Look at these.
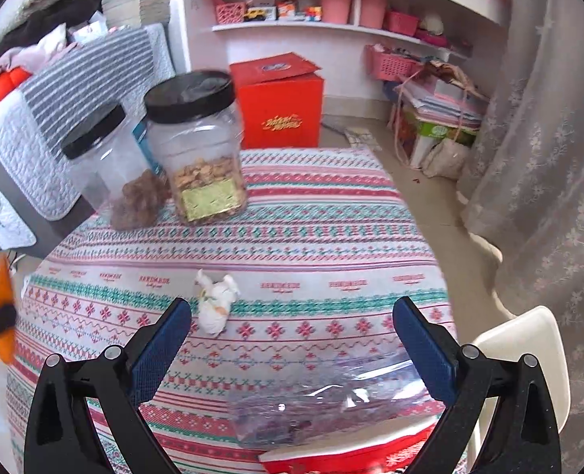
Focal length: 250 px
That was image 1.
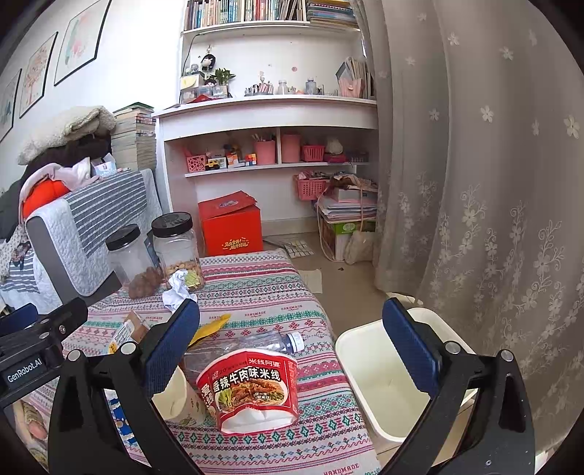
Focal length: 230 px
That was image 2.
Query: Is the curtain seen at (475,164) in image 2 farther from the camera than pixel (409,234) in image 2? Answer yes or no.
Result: no
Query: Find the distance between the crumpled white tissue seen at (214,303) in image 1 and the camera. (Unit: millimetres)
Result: about 217 mm
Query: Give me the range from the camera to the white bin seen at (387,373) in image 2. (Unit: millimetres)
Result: about 444 mm
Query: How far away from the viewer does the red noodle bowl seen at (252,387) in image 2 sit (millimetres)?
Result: about 200 mm
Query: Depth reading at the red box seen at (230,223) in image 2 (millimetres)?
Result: about 922 mm
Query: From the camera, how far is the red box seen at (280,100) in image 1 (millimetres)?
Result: about 634 mm
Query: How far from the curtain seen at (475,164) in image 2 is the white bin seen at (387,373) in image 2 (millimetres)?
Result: about 531 mm
